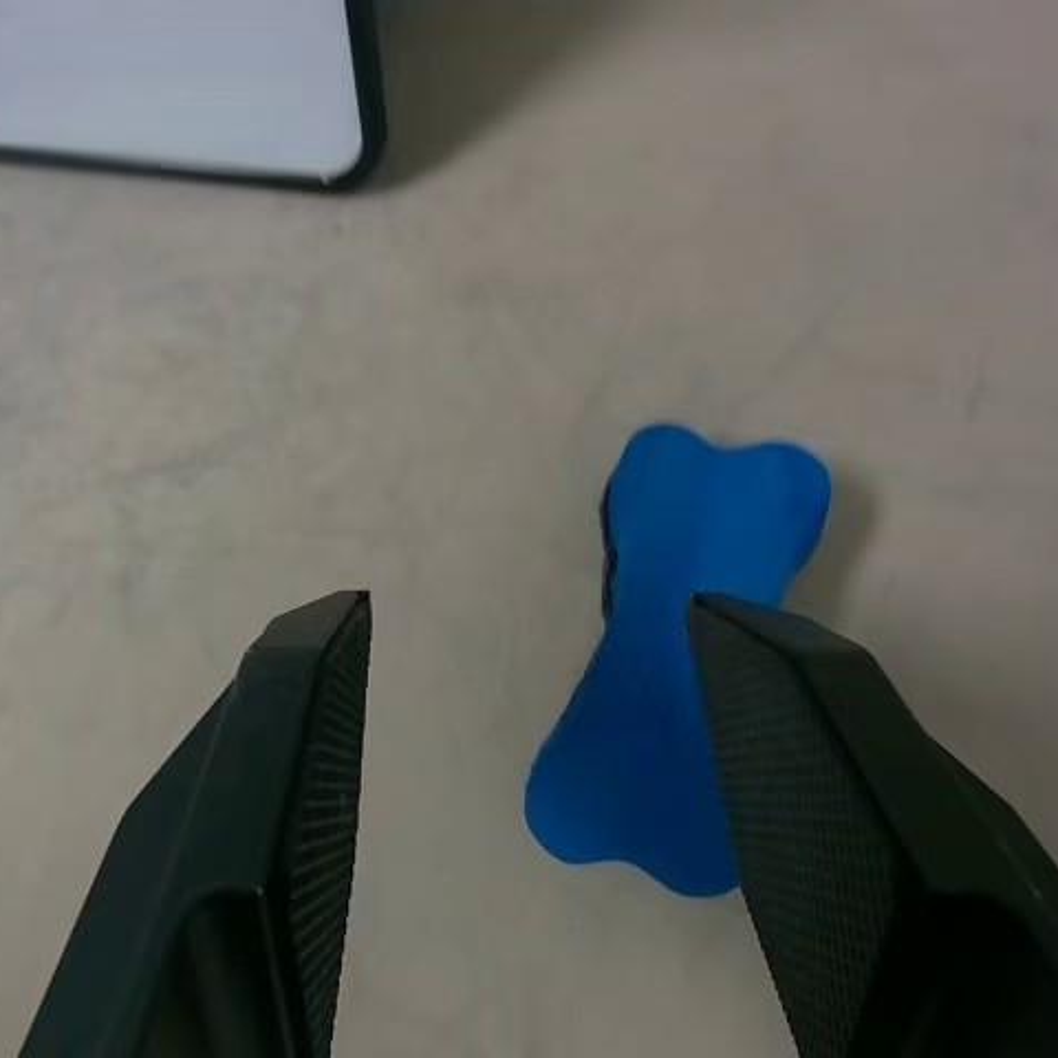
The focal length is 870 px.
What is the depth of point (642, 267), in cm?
17.8
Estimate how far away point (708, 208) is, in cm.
17.9
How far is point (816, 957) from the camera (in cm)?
7.1
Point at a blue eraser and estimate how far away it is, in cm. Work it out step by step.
Position in the image: (704, 516)
Endpoints: (626, 859), (726, 448)
Size in pixels = sqrt((726 - 626)**2 + (859 - 448)**2) = 423 px
Real size ~ 7.0 cm
Distance = focal length * real size / size in pixels = 870 * 7.0 / 423 = 14.4 cm
